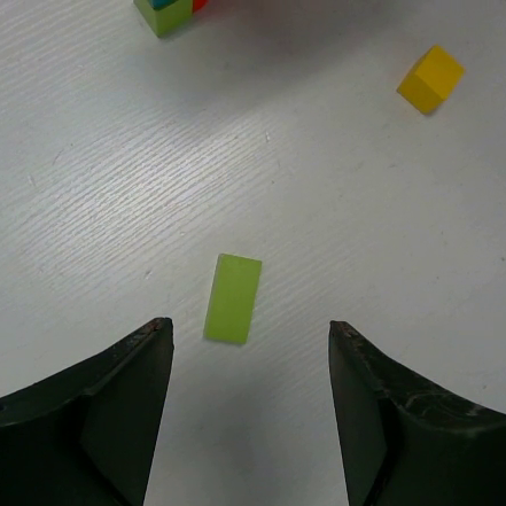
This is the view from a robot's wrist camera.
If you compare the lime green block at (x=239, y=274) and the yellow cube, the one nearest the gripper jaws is the lime green block.
